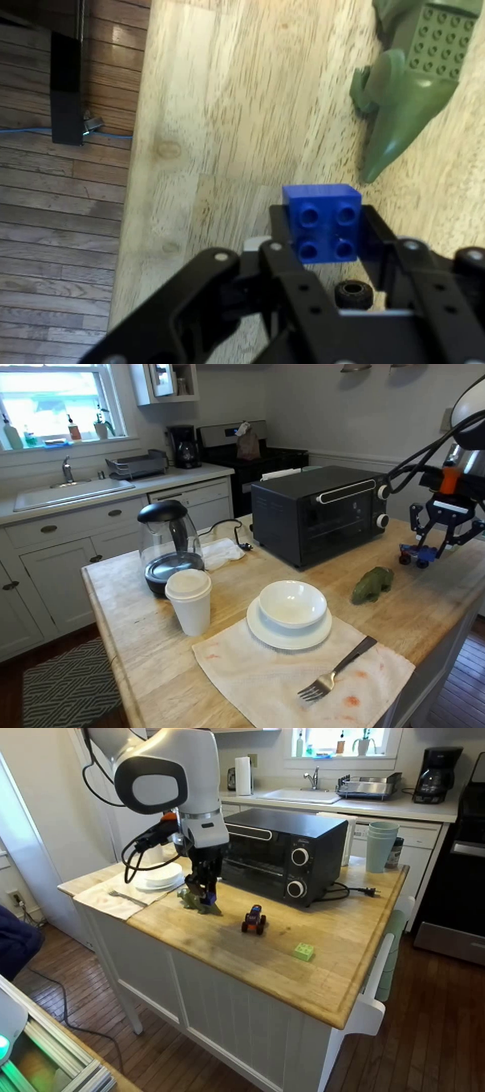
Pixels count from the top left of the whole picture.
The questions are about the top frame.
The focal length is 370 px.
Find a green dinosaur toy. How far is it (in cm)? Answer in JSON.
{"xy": [410, 106], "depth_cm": 20.6}
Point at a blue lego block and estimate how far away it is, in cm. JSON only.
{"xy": [324, 223], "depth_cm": 16.0}
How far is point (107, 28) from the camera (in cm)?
104.2
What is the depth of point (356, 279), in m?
0.287
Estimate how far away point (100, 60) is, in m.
1.061
